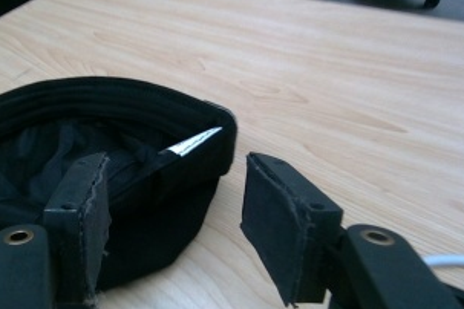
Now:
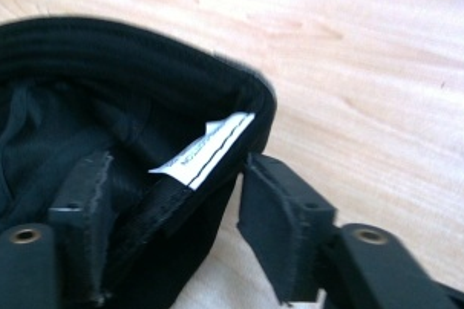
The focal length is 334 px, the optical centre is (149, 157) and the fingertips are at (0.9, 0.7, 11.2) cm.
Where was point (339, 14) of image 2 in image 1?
[307, 85]
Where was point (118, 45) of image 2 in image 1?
[145, 97]
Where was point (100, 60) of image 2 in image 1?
[131, 106]
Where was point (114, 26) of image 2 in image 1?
[143, 84]
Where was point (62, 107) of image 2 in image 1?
[100, 138]
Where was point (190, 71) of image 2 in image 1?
[189, 111]
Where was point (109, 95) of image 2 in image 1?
[133, 131]
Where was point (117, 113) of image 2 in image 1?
[138, 143]
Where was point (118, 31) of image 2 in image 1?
[144, 87]
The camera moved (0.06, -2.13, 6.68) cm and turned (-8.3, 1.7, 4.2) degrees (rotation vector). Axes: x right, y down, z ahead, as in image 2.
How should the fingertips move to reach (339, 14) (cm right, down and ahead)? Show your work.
In image 1: (307, 85)
Lens distortion: small
Without the rotation = (307, 85) rotated by (8.3, -1.7, -4.2) degrees = (294, 22)
Shift in x = 294 - 339 = -45 px
Pixels from centre = 294 - 149 = 145 px
Depth = (focal length * move right - pixels from centre * move ahead) / shift = (334 * 0.06 - 145 * 6.68) / (-45) = (20.04 - 968.6) / (-45) = -948.56 / (-45) = 21.1 cm
Right of the camera = (x - centre x) * depth / focal length = (339 - 149) * 21.1 / 334 = 12.0 cm
Down from the camera = (y - centre y) * depth / focal length = (14 - 157) * 21.1 / 334 = -9.0 cm
From the fingertips = (right, down, depth) - fingertips = (12.0, -9.0, 21.1) - (0.9, 0.7, 11.2) = (11.1, -9.7, 9.9) cm
Between the fingers? no
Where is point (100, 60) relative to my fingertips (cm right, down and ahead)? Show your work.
In image 1: (131, 106)
Lens distortion: small
Without the rotation = (131, 106) rotated by (8.3, -1.7, -4.2) degrees = (115, 57)
Shift in x = 115 - 100 = 15 px
Pixels from centre = 115 - 149 = -34 px
Depth = (focal length * move right - pixels from centre * move ahead) / shift = (334 * 0.06 - (-34) * 6.68) / 15 = (20.04 - (-227.12)) / 15 = 247.16 / 15 = 16.5 cm
Right of the camera = (x - centre x) * depth / focal length = (100 - 149) * 16.5 / 334 = -2.4 cm
Down from the camera = (y - centre y) * depth / focal length = (60 - 157) * 16.5 / 334 = -4.8 cm
From the fingertips = (right, down, depth) - fingertips = (-2.4, -4.8, 16.5) - (0.9, 0.7, 11.2) = (-3.3, -5.5, 5.3) cm
Between the fingers? no
